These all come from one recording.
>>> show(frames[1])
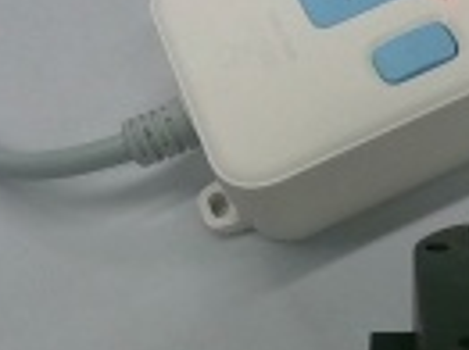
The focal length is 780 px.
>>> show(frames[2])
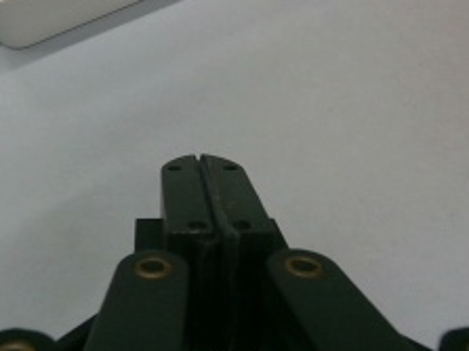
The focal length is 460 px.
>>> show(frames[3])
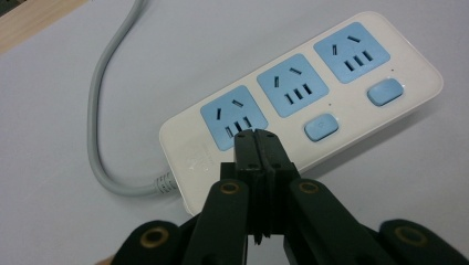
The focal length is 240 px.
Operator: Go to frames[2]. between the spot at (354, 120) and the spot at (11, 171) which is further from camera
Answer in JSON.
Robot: {"value": "spot at (354, 120)"}
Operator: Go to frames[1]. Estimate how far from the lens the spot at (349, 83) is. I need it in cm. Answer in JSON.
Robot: {"value_cm": 17.1}
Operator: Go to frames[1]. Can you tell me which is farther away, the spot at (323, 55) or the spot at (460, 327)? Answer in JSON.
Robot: {"value": "spot at (323, 55)"}
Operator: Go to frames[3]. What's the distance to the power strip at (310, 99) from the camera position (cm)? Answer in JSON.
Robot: {"value_cm": 14.7}
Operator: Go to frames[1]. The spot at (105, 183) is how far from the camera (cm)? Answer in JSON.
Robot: {"value_cm": 21.6}
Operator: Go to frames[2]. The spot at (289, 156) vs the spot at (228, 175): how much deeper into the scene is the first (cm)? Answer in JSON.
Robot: {"value_cm": 7.2}
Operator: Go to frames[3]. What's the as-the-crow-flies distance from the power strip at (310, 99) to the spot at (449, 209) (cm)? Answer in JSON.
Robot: {"value_cm": 10.7}
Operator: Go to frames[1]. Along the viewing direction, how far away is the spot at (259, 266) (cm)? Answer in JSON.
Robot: {"value_cm": 18.9}
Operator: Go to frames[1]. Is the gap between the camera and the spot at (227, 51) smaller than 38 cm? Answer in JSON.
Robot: {"value": true}
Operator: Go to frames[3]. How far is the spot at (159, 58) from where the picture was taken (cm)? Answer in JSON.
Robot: {"value_cm": 21.7}
